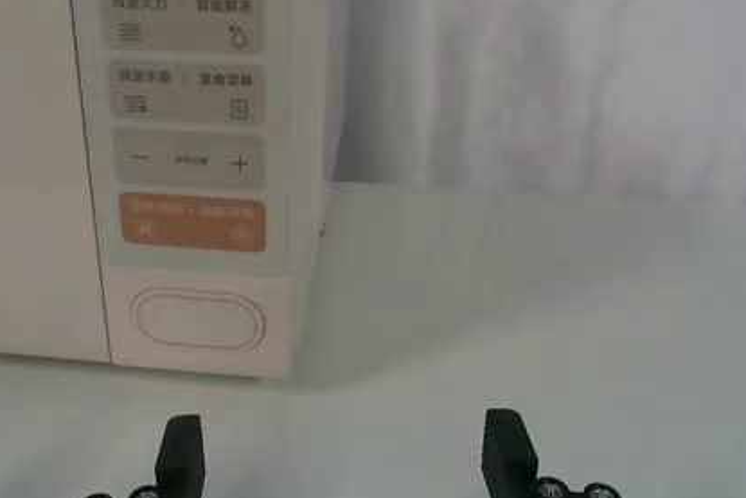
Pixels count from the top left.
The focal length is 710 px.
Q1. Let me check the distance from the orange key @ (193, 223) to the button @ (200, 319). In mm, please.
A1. 45 mm

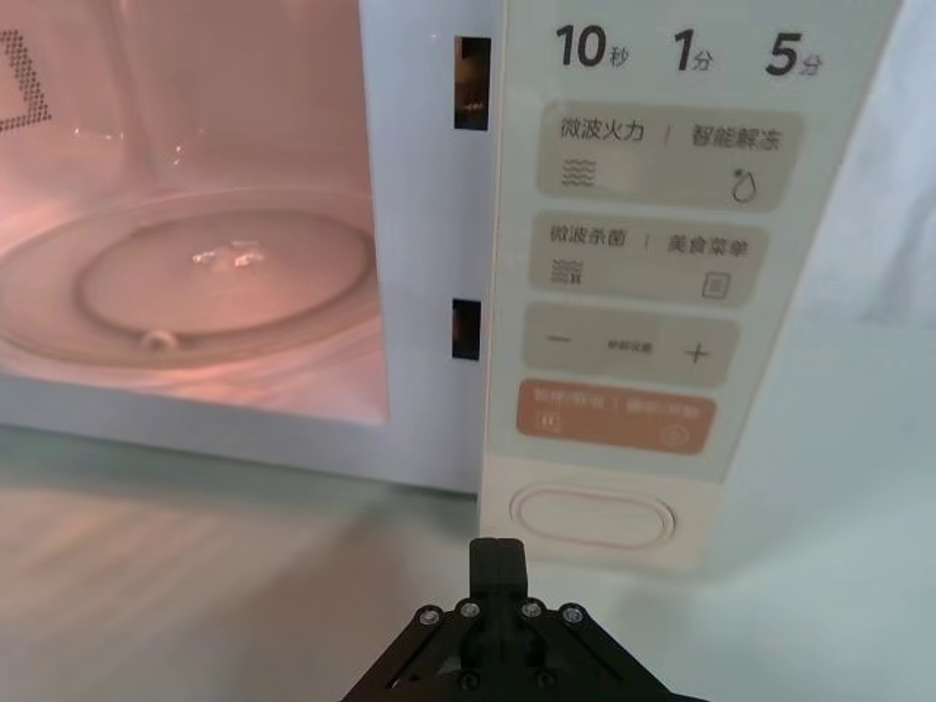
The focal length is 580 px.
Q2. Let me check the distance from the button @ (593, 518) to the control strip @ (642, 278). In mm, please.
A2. 95 mm

